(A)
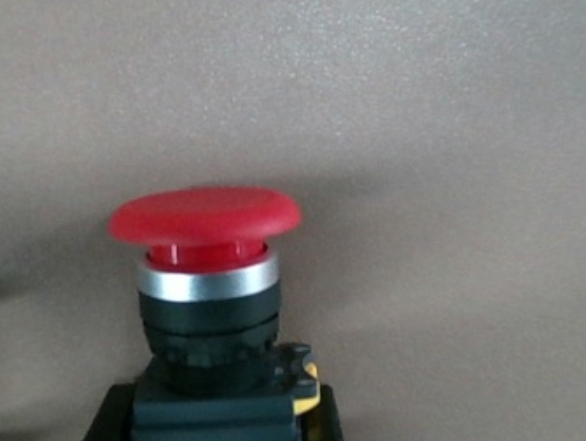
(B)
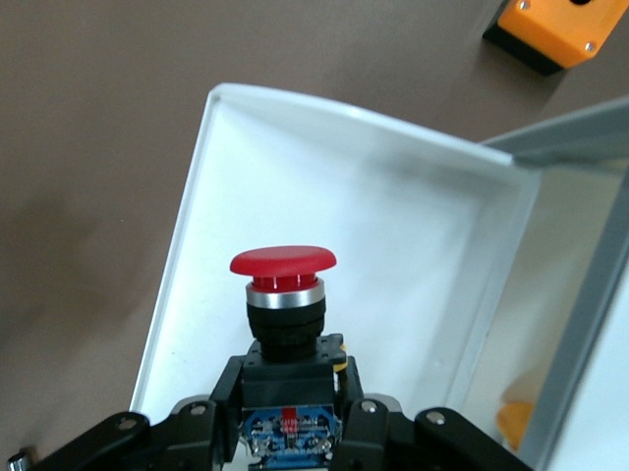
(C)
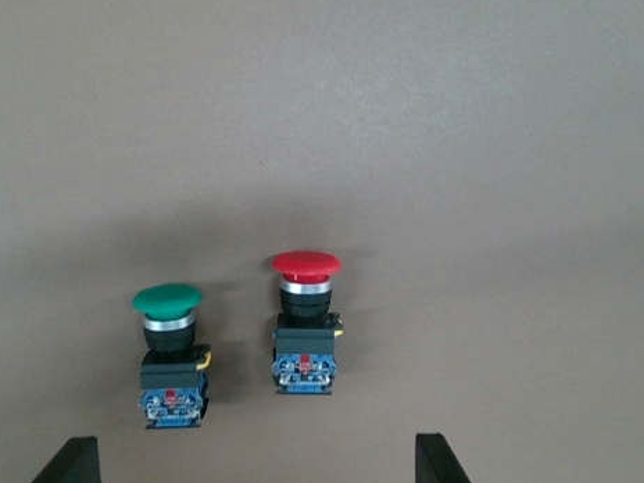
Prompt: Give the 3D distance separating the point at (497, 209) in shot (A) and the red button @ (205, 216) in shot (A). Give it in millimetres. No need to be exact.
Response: 72 millimetres

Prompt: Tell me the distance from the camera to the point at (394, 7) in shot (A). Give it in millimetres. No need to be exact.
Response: 154 millimetres

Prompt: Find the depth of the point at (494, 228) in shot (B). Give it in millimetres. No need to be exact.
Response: 245 millimetres

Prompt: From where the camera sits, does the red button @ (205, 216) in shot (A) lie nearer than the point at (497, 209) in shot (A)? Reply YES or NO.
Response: YES

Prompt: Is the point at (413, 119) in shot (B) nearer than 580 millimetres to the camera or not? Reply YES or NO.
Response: YES

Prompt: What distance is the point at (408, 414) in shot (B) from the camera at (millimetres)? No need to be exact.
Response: 265 millimetres

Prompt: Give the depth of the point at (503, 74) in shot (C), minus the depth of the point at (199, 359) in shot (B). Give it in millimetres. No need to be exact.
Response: 56 millimetres

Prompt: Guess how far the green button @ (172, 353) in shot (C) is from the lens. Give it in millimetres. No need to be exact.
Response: 305 millimetres

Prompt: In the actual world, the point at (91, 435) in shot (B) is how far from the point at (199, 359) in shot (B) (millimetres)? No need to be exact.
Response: 157 millimetres

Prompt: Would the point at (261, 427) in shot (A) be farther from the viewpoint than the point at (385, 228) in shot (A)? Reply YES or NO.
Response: NO

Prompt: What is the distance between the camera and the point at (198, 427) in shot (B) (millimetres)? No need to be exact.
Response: 106 millimetres

